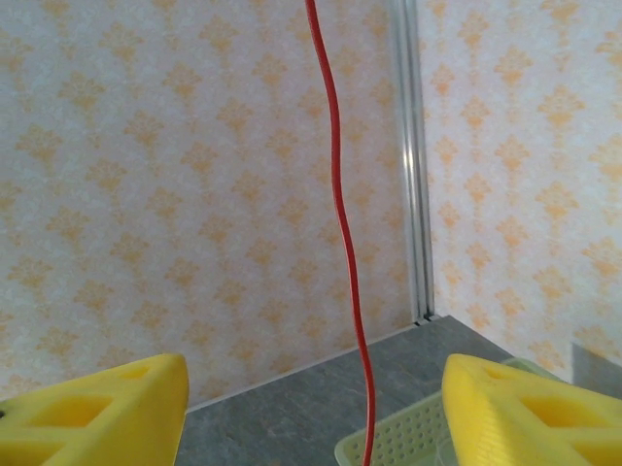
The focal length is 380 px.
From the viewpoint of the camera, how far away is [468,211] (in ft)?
2.198

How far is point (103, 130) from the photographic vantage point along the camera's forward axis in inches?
22.24

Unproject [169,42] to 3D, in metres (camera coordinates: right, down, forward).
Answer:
(-0.220, -0.284, 0.569)

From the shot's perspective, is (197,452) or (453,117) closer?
(197,452)

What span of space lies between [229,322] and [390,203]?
392 millimetres

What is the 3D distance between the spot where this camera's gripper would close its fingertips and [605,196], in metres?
0.501

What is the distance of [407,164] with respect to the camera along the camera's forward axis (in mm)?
752

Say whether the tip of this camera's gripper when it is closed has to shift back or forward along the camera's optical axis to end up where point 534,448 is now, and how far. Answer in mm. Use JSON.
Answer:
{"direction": "back", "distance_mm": 37}

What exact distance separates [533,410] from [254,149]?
62.3cm

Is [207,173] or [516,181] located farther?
[207,173]

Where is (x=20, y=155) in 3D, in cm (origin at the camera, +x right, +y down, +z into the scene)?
(-41.9, -10.6, 53.5)

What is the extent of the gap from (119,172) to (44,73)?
0.160m

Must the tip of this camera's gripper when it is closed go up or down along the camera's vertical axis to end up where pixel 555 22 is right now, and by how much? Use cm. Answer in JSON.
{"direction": "up", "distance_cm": 28.5}

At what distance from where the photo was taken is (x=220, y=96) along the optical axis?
24.12 inches

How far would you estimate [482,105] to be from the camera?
0.586 m

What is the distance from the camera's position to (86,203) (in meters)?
0.579

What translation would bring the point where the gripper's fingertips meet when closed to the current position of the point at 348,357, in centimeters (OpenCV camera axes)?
(6.2, 20.5, 61.9)

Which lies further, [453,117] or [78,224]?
[453,117]

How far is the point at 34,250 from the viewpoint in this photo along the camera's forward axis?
1.865ft

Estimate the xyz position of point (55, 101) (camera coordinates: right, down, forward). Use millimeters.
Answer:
(-369, -183, 536)

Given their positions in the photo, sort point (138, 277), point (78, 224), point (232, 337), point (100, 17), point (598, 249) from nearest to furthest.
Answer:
point (598, 249)
point (100, 17)
point (78, 224)
point (138, 277)
point (232, 337)

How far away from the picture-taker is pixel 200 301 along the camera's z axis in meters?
0.681

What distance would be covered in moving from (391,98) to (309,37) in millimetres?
190

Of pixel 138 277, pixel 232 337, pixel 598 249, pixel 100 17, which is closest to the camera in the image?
pixel 598 249

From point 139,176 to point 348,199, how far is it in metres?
0.371

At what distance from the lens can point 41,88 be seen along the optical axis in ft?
1.727

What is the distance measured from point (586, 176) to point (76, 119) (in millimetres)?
695
